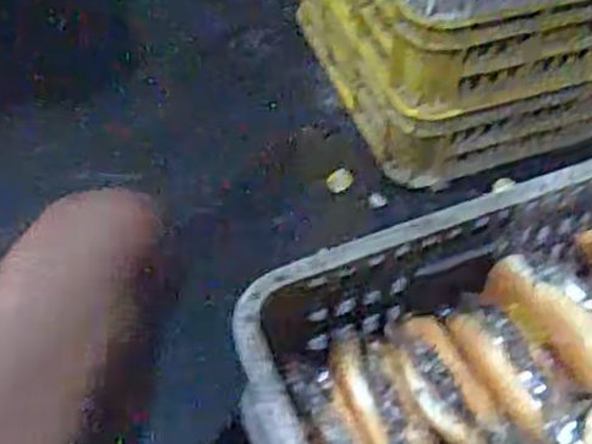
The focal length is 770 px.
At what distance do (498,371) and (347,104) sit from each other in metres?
0.523

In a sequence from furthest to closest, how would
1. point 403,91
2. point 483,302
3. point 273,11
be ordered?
point 273,11, point 403,91, point 483,302

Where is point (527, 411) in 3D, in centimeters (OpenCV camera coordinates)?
(17.5, 14.3, 56.7)

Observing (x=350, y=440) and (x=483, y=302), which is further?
(x=483, y=302)

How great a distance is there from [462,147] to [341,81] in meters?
0.202

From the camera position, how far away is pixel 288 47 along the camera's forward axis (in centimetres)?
117.6

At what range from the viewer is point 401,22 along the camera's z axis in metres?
0.790

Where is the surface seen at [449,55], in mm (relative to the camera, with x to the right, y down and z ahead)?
(161, -175, 786)

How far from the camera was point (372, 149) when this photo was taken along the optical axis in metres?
0.996

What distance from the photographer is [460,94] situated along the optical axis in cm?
83.3

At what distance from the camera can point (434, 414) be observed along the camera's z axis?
568 mm

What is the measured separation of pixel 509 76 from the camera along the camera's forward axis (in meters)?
0.843

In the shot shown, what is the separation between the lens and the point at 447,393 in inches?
22.66

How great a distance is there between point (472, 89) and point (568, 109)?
0.162 meters

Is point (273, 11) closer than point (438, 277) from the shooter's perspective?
No

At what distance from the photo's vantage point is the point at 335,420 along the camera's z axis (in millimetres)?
553

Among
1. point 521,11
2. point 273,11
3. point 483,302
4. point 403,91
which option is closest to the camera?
point 483,302

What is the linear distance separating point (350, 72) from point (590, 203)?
1.490 feet

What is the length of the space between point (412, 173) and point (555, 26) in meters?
0.263

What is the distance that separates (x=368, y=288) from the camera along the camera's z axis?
643 mm

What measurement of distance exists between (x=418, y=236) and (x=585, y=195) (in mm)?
161

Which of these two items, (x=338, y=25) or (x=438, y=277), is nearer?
(x=438, y=277)

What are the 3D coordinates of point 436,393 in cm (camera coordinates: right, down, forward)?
(10.6, 12.9, 57.7)
